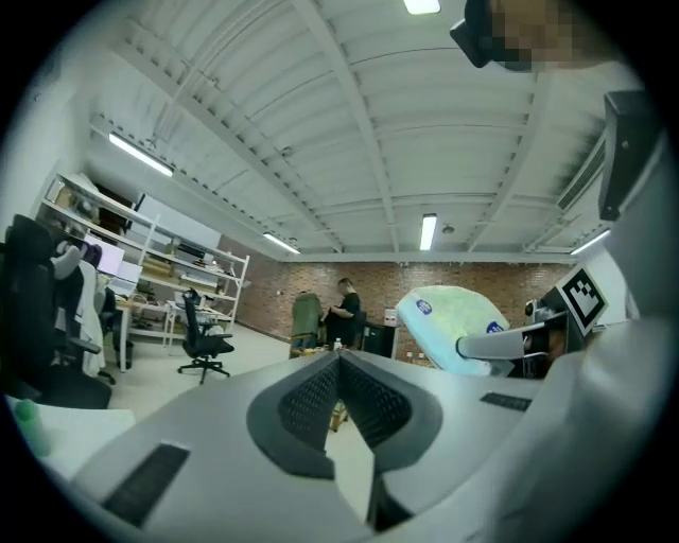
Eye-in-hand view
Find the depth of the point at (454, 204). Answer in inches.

It's roughly 102.2 inches from the lens.

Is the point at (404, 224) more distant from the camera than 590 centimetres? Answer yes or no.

No

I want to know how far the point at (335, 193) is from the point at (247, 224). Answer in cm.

Straight line: 313.1 centimetres.

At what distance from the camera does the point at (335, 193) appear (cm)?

About 317.3 centimetres from the camera.

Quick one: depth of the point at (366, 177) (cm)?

The depth is 262.9 centimetres.

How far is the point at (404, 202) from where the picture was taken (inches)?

Somewhere near 112.5 inches.

